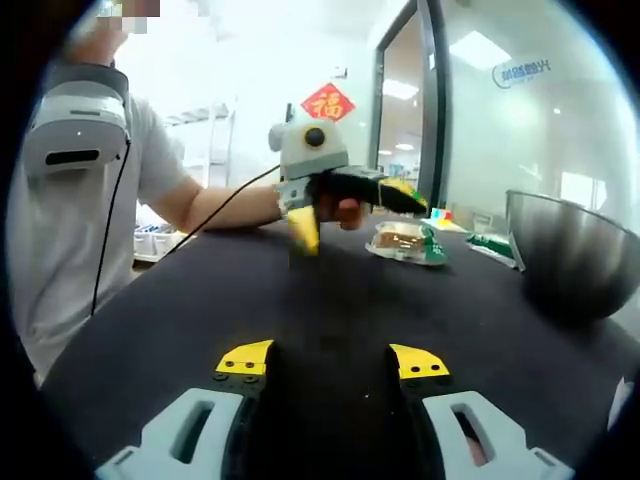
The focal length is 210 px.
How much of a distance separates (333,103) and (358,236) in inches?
62.57

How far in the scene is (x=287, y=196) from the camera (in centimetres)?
19.4

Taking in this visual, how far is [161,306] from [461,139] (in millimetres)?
884

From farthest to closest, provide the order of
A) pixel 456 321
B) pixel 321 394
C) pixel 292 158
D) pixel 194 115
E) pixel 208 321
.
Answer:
pixel 194 115 → pixel 292 158 → pixel 456 321 → pixel 208 321 → pixel 321 394

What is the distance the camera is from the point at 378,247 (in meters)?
0.286

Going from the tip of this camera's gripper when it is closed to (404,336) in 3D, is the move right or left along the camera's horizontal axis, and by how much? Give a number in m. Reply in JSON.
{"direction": "right", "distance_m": 0.043}

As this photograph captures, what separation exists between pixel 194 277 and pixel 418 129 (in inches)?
74.01

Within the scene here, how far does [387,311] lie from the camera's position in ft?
0.548

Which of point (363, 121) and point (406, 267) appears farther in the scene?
point (363, 121)

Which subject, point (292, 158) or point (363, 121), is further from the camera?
point (363, 121)

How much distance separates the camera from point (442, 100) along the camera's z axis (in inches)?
24.40

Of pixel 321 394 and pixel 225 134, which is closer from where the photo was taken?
pixel 321 394

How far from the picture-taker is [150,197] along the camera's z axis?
25.7cm

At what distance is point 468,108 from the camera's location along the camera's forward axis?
1.669ft

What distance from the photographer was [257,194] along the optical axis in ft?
1.031

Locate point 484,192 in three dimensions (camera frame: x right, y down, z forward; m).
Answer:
(0.478, -0.164, 0.510)

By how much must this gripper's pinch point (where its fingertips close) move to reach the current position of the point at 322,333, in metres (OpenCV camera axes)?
(-0.016, 0.005, 0.008)

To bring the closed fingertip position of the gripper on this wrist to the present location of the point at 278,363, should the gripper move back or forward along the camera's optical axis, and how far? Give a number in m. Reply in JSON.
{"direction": "back", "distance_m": 0.026}

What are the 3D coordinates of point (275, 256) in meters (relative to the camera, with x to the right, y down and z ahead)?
(-0.067, 0.014, 0.259)

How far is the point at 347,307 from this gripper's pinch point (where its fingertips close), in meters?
0.041

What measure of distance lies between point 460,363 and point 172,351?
0.185 m

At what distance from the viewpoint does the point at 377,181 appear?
0.186 metres

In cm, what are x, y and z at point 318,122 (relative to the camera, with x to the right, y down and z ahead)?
(-1.2, -13.0, 19.7)

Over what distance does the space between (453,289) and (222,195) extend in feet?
1.190

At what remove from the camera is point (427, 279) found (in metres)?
0.231

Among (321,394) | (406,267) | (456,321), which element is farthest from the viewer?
(406,267)

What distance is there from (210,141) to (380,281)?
5.508ft
